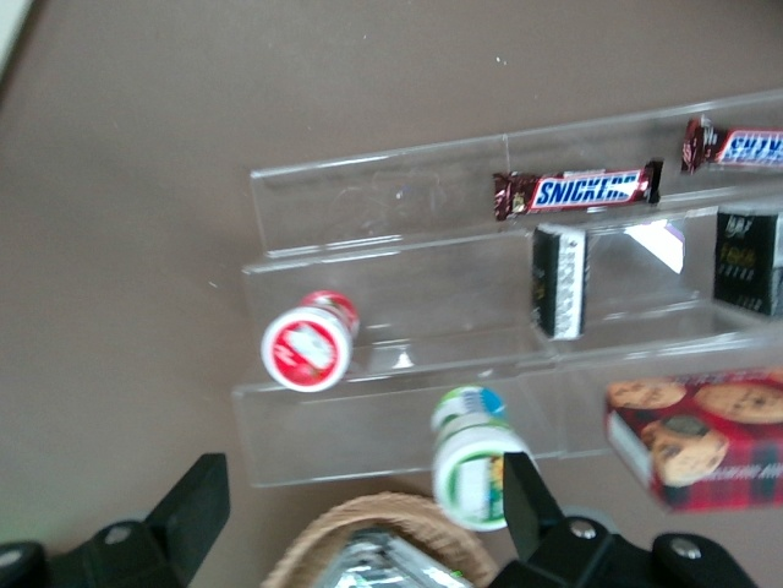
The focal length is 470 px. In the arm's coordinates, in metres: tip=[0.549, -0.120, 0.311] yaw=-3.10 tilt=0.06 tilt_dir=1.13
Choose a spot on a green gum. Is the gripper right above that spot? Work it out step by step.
Green gum: at (469, 458)
Where the gripper would land: (398, 288)
Error right in the picture ≈ 0.045 m
Error up in the picture ≈ -0.053 m
Picture right, in the arm's axes = (cos(yaw), sin(yaw)) = (cos(-3.10), sin(-3.10)) = (-0.999, -0.042)
Picture up, in the arm's axes = (-sin(yaw), cos(yaw)) = (0.042, -0.999)
Move = error right × picture right + error up × picture up = 0.045 × (-0.999, -0.042) + (-0.053) × (0.042, -0.999) = (-0.047, 0.051) m
New position = tip + move = (0.549, -0.120) + (-0.047, 0.051) = (0.502, -0.069) m
Distance to move = √((-0.047)² + 0.051²) = 0.069 m
Lined up (within 0.02 m)? 0.069 ≥ 0.02, so no
